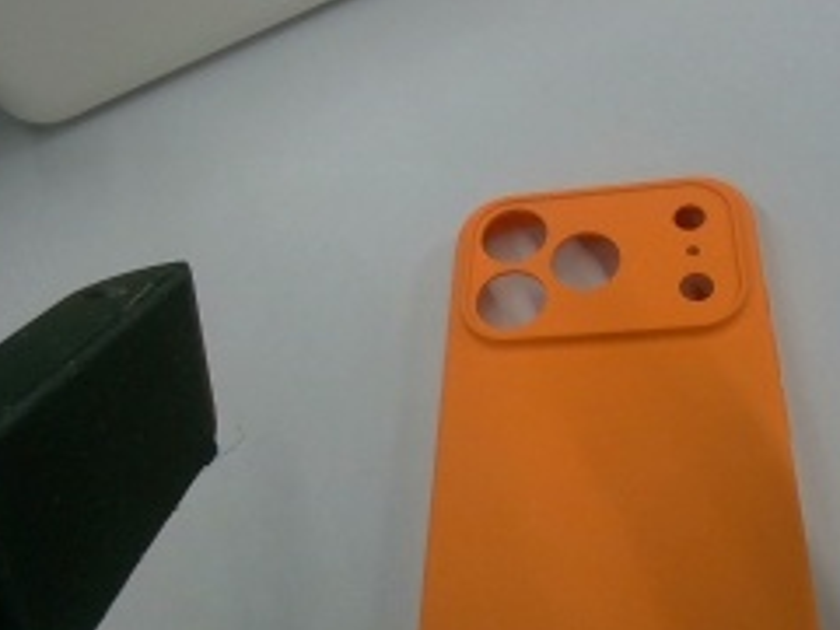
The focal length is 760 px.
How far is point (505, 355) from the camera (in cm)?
17.4
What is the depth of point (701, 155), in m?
0.211
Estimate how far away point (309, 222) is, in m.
0.226
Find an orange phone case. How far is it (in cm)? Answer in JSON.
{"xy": [621, 596], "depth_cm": 14.2}
